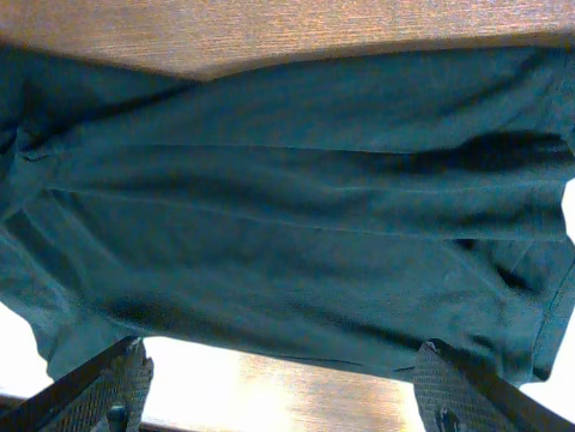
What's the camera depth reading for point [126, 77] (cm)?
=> ~32.2 cm
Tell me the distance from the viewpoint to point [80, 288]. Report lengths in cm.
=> ~40.6 cm
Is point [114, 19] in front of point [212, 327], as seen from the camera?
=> Yes
